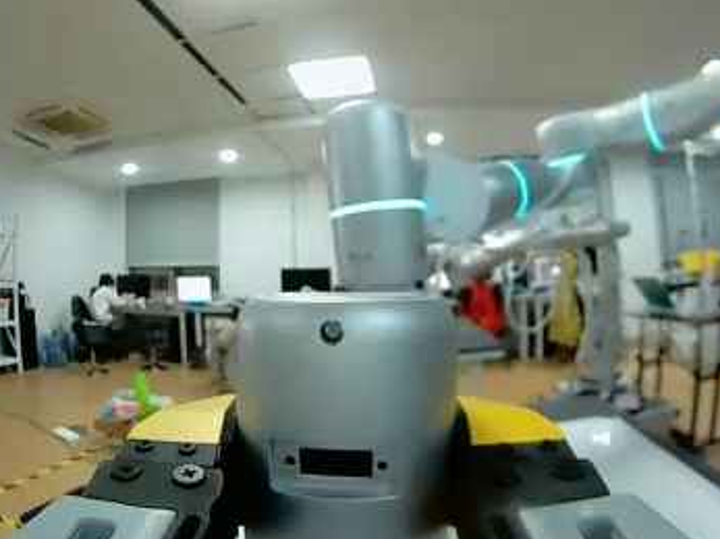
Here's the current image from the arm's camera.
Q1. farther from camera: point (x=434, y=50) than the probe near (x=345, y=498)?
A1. yes

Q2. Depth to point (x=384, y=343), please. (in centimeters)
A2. 8.1

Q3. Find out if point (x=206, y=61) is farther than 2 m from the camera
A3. yes

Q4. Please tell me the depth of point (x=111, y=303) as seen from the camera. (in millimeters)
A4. 4799

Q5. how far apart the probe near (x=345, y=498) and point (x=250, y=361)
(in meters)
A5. 0.034

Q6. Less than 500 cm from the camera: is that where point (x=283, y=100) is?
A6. yes

